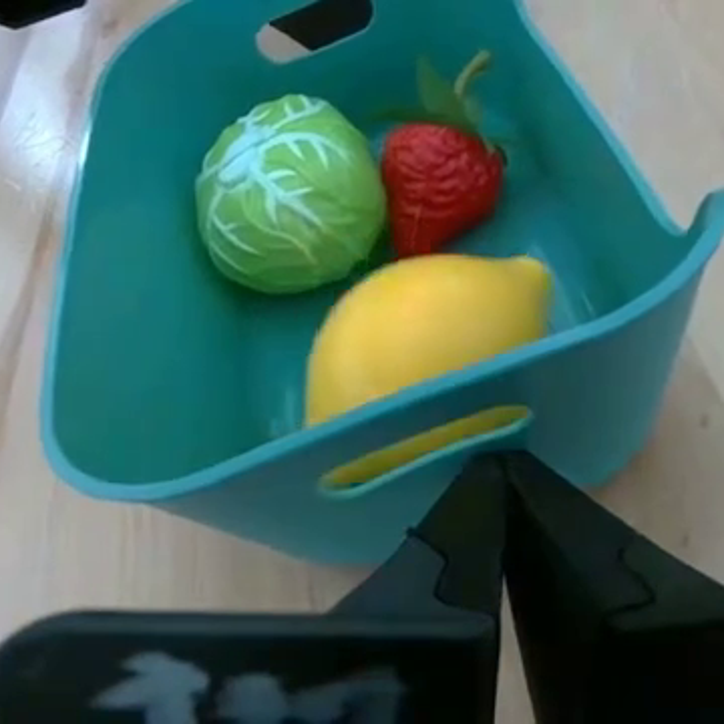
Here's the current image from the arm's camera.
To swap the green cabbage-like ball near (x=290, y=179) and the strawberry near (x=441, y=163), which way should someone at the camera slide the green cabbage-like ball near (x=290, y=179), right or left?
Right.
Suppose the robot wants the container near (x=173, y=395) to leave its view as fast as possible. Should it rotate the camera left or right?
Right.
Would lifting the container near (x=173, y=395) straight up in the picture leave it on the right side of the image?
No.
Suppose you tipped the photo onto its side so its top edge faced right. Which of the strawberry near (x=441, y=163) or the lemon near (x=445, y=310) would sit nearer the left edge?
The lemon.
